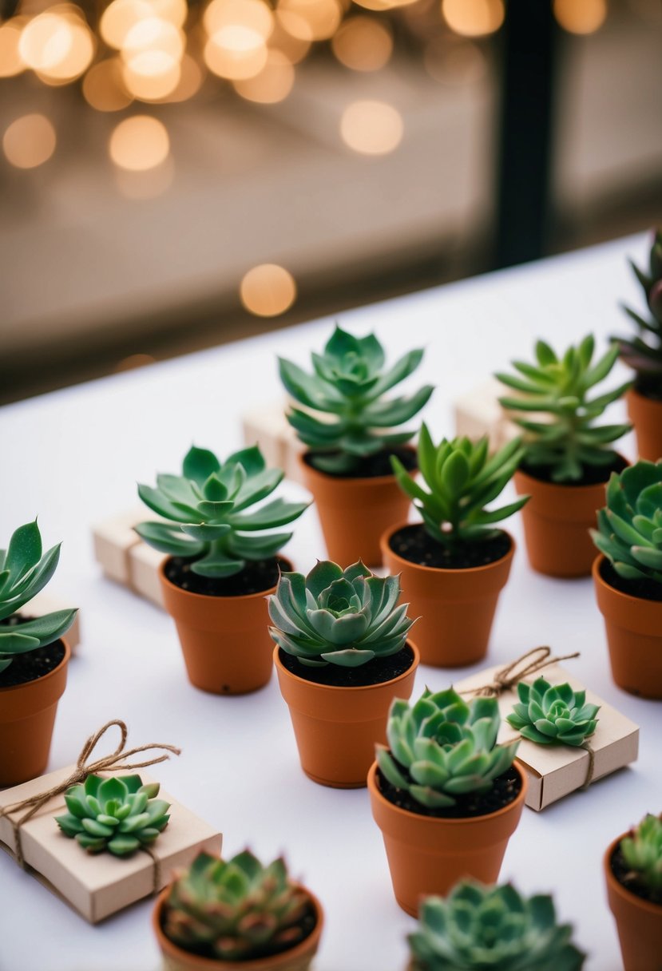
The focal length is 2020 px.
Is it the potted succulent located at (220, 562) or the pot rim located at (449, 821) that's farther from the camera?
The potted succulent
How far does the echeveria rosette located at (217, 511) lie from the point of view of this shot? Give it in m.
0.903 meters
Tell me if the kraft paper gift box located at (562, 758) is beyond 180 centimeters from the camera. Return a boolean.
False
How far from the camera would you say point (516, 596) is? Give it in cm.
100.6 centimeters
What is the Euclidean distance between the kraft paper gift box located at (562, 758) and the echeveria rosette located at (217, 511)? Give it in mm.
188 millimeters
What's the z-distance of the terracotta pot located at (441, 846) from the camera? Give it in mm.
769 millimeters
